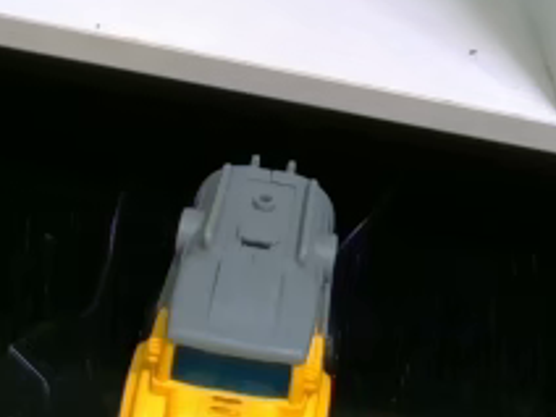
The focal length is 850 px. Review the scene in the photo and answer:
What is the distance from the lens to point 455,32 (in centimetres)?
33.5

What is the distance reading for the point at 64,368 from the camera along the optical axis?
291mm

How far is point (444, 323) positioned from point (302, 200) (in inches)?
4.52

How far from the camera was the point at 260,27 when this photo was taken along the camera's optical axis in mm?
310

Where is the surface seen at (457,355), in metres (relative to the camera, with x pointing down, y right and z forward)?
(0.057, 0.070, 0.329)

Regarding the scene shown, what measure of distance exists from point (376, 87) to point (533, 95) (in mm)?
61

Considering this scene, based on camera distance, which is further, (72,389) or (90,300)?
(90,300)

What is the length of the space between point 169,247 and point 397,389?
0.109m

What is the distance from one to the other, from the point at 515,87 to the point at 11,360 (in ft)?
0.658

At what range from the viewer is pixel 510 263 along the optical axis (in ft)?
1.251

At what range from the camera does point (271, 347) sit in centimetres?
21.7

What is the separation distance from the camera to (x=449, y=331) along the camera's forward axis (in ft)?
1.110

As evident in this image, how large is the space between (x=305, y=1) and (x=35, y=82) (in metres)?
0.166

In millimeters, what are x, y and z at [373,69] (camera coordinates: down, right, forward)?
(-49, 34, 299)

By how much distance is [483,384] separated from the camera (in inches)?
12.53

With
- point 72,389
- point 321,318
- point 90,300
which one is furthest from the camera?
point 90,300

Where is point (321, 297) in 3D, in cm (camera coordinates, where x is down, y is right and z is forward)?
(2.5, 1.2, 23.7)

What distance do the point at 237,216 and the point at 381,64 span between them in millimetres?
91

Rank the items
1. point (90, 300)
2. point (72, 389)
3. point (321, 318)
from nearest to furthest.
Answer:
point (321, 318)
point (72, 389)
point (90, 300)

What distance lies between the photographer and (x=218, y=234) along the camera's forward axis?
24.3 centimetres

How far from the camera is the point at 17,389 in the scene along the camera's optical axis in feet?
0.922
